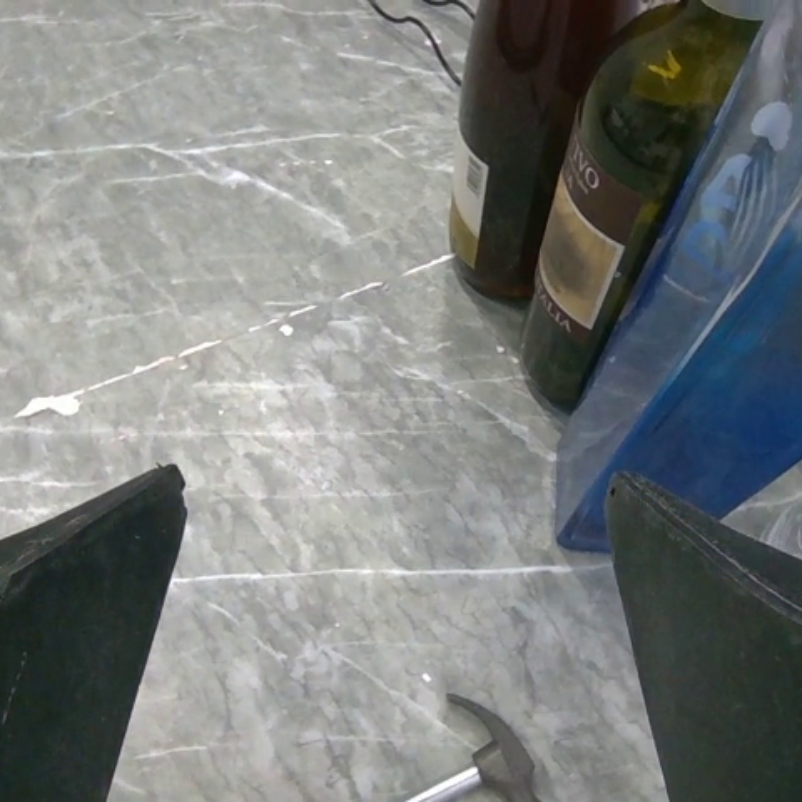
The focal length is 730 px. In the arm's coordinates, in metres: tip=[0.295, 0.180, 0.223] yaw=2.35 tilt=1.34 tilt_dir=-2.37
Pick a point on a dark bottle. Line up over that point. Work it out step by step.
Dark bottle: at (664, 79)
Where the gripper would land: (401, 643)
Error right in the picture ≈ 0.085 m
Error up in the picture ≈ 0.146 m
Picture right, in the arm's axes = (cos(yaw), sin(yaw)) = (cos(2.35), sin(2.35)) = (-0.703, 0.711)
Picture up, in the arm's axes = (-sin(yaw), cos(yaw)) = (-0.711, -0.703)
Move = error right × picture right + error up × picture up = 0.085 × (-0.703, 0.711) + 0.146 × (-0.711, -0.703) = (-0.164, -0.042) m
Target = tip + move = (0.295, 0.180) + (-0.164, -0.042) = (0.131, 0.138) m
Length of the move = √((-0.164)² + (-0.042)²) = 0.169 m
Lined up to begin with (within 0.02 m)? 0.169 ≥ 0.02, so no
